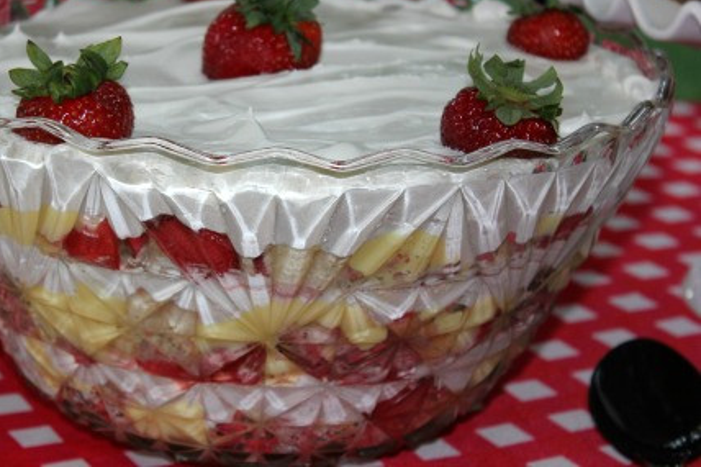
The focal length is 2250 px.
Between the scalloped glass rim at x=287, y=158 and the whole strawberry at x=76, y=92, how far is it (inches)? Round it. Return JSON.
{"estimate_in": 3}
